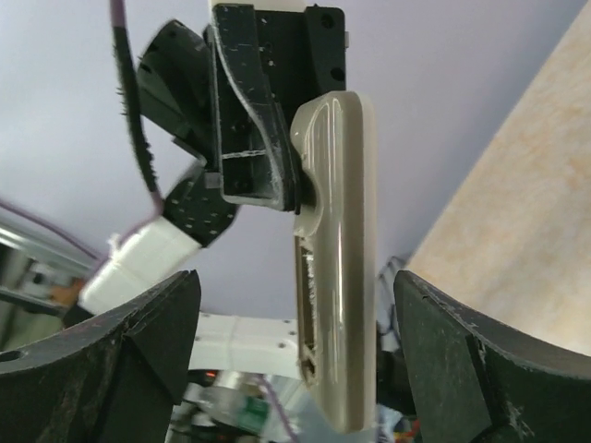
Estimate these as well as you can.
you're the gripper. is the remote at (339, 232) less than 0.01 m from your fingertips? no
